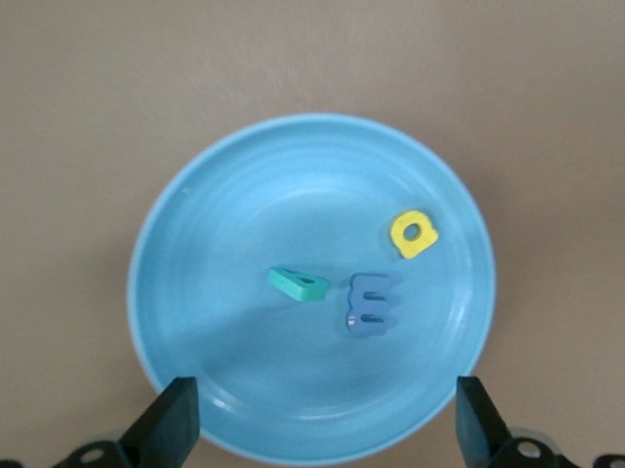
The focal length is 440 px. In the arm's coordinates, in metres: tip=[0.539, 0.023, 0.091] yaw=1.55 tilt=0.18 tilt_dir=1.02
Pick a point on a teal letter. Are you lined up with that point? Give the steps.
Teal letter: at (296, 283)
Where the gripper would land: (313, 300)
Offset right in the picture ≈ -0.009 m
Offset up in the picture ≈ 0.018 m
Picture right, in the arm's axes = (cos(yaw), sin(yaw)) = (cos(1.55), sin(1.55)) = (0.021, 1.000)
Picture up, in the arm's axes = (-sin(yaw), cos(yaw)) = (-1.000, 0.021)
Move = offset right × picture right + offset up × picture up = -0.009 × (0.021, 1.000) + 0.018 × (-1.000, 0.021) = (-0.018, -0.009) m
New position = tip + move = (0.539, 0.023) + (-0.018, -0.009) = (0.521, 0.014) m
Length of the move = √((-0.018)² + (-0.009)²) = 0.02012 m
Lined up (within 0.02 m)? 0.02012 ≥ 0.02, so no
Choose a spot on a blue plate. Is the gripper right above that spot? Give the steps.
Blue plate: at (194, 285)
Where the gripper would land: (313, 300)
Offset right in the picture ≈ -0.065 m
Offset up in the picture ≈ 0.015 m
Picture right, in the arm's axes = (cos(yaw), sin(yaw)) = (cos(1.55), sin(1.55)) = (0.021, 1.000)
Picture up, in the arm's axes = (-sin(yaw), cos(yaw)) = (-1.000, 0.021)
Move = offset right × picture right + offset up × picture up = -0.065 × (0.021, 1.000) + 0.015 × (-1.000, 0.021) = (-0.016, -0.065) m
New position = tip + move = (0.539, 0.023) + (-0.016, -0.065) = (0.523, -0.042) m
Length of the move = √((-0.016)² + (-0.065)²) = 0.067 m
Lined up (within 0.02 m)? 0.067 ≥ 0.02, so no
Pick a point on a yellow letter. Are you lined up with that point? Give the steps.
Yellow letter: at (411, 234)
Where the gripper would land: (313, 300)
Offset right in the picture ≈ 0.059 m
Offset up in the picture ≈ 0.036 m
Picture right, in the arm's axes = (cos(yaw), sin(yaw)) = (cos(1.55), sin(1.55)) = (0.021, 1.000)
Picture up, in the arm's axes = (-sin(yaw), cos(yaw)) = (-1.000, 0.021)
Move = offset right × picture right + offset up × picture up = 0.059 × (0.021, 1.000) + 0.036 × (-1.000, 0.021) = (-0.035, 0.060) m
New position = tip + move = (0.539, 0.023) + (-0.035, 0.060) = (0.504, 0.083) m
Length of the move = √((-0.035)² + 0.060²) = 0.069 m
Lined up (within 0.02 m)? 0.069 ≥ 0.02, so no
